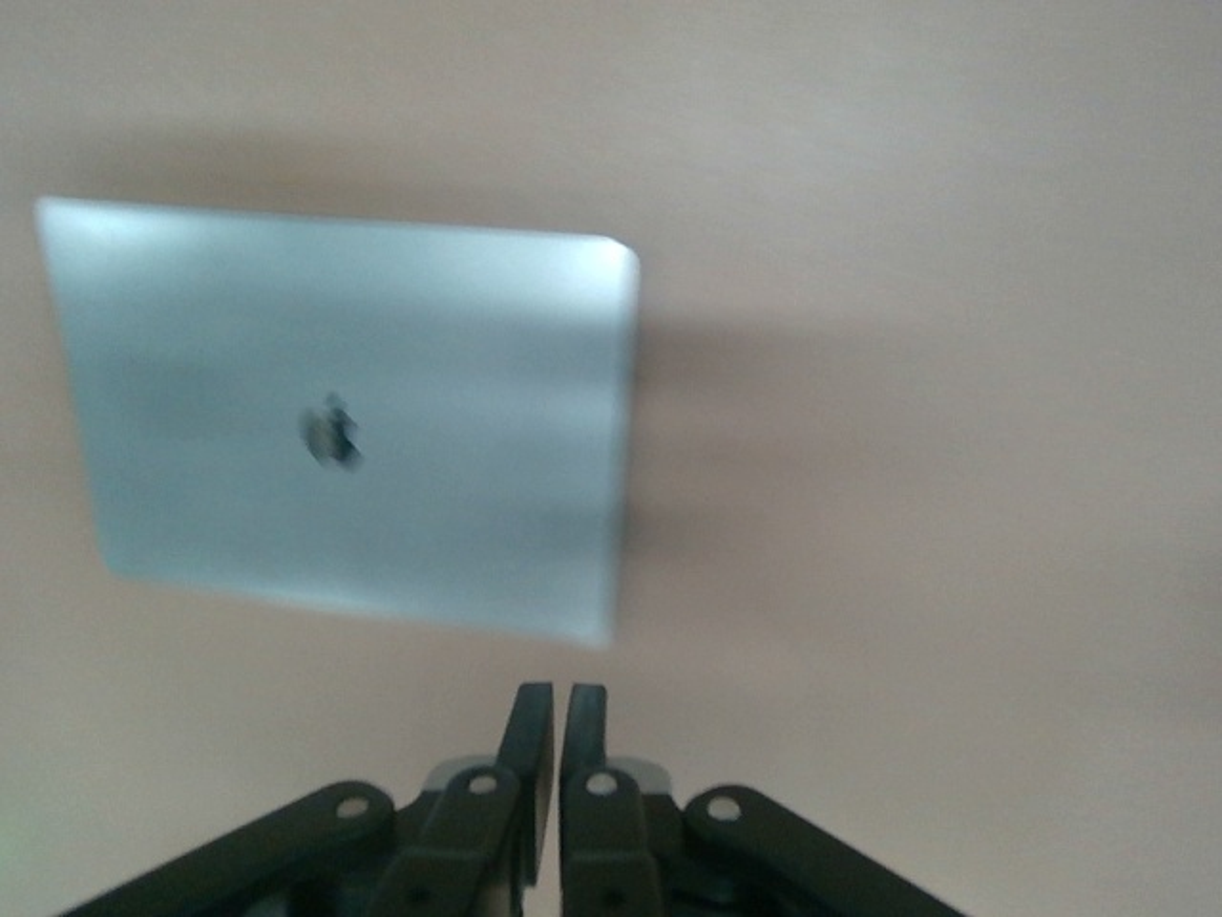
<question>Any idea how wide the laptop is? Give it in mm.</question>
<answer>215 millimetres.</answer>
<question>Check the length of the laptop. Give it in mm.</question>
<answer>307 millimetres.</answer>
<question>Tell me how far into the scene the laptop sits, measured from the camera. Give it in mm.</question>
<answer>390 millimetres.</answer>
